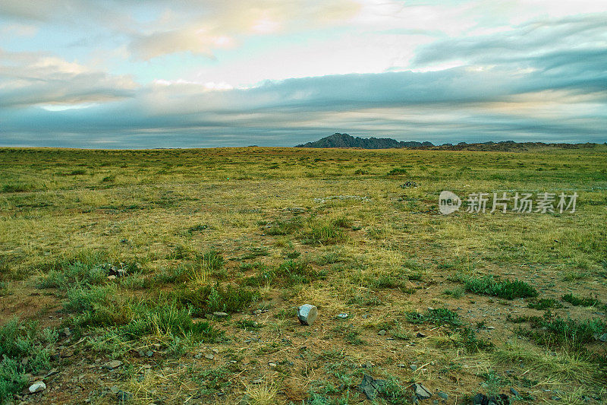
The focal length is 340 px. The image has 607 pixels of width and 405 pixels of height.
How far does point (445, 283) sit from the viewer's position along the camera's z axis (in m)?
6.55

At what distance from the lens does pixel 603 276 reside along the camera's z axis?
22.2 ft

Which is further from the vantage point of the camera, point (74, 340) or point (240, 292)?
point (240, 292)

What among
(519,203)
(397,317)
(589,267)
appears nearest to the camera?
(397,317)

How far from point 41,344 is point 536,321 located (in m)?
6.65

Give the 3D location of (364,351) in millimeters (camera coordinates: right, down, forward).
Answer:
(763, 1859, 4281)

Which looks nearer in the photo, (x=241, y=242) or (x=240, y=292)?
(x=240, y=292)

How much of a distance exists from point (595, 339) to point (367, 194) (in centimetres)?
1415

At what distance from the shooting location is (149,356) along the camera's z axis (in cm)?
414

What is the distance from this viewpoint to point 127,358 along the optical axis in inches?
160

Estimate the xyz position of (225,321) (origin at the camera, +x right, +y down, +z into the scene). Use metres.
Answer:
(-1.14, 1.75, 5.02)

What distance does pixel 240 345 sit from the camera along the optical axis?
442 centimetres

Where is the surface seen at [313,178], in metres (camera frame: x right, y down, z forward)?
(0.84, -1.92, 27.98)

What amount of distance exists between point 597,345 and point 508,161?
62.5m

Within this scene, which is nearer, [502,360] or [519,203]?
[502,360]

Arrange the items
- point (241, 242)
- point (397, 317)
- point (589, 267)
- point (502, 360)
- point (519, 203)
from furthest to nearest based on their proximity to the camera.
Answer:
point (519, 203), point (241, 242), point (589, 267), point (397, 317), point (502, 360)

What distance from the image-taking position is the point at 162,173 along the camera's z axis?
105 feet

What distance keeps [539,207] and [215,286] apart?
46.1 feet

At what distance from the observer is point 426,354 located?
13.7 ft

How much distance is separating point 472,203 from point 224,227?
1068 cm

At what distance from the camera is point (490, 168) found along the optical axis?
40.3 meters

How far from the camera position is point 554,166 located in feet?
141

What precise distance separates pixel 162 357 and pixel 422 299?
4.08 metres
